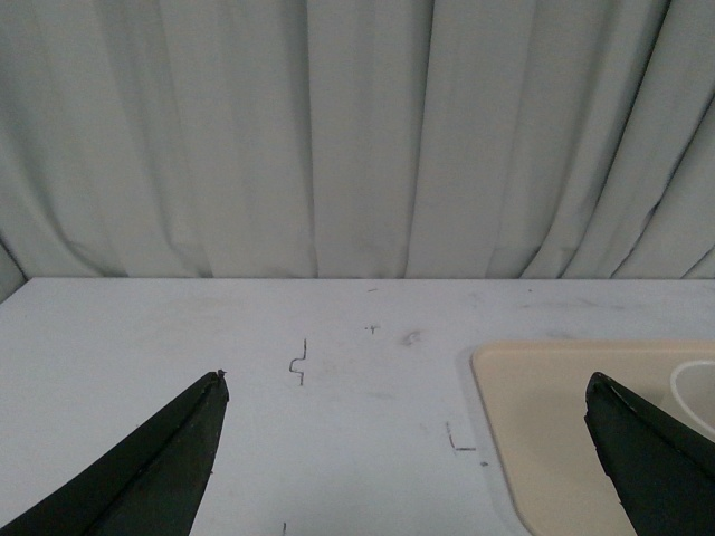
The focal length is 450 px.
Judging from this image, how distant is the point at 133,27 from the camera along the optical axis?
42.3cm

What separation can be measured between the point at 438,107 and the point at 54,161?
43.5cm

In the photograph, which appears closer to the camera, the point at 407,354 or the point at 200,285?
the point at 407,354

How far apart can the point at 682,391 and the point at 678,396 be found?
3.3 centimetres

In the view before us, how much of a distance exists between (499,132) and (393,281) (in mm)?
236

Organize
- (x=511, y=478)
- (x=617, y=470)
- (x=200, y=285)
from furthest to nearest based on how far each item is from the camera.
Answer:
(x=200, y=285), (x=511, y=478), (x=617, y=470)

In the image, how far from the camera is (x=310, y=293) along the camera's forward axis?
0.589 m

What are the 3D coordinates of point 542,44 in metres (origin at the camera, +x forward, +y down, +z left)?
(0.441, -0.230, -0.185)

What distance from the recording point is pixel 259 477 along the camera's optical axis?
358 mm

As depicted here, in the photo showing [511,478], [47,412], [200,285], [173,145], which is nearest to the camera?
[511,478]

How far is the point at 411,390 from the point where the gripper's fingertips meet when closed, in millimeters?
355

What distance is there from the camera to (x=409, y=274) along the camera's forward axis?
609 mm

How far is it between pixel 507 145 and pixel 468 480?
0.347m

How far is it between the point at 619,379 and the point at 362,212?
1.090ft

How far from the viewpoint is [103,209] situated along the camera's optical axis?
531 mm

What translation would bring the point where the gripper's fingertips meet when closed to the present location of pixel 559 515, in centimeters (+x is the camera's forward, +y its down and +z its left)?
(22.7, 15.8, -14.1)

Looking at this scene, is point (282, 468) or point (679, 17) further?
point (679, 17)

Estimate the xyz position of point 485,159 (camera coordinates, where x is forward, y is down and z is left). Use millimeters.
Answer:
(503, -130, -145)

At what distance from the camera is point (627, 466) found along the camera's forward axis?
86 millimetres

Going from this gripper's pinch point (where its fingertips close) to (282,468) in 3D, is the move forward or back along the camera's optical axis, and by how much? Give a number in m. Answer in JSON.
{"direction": "forward", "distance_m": 0.263}

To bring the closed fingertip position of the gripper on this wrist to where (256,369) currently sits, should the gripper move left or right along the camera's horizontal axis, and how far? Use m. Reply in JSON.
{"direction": "left", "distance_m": 0.114}

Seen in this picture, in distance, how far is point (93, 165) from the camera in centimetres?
49.4

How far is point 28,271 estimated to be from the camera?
1.993ft

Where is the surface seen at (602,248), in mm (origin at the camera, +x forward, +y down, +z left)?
(585, -34, -324)

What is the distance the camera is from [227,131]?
0.477 m

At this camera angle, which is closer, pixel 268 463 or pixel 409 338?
pixel 268 463

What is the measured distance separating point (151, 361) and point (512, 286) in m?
0.459
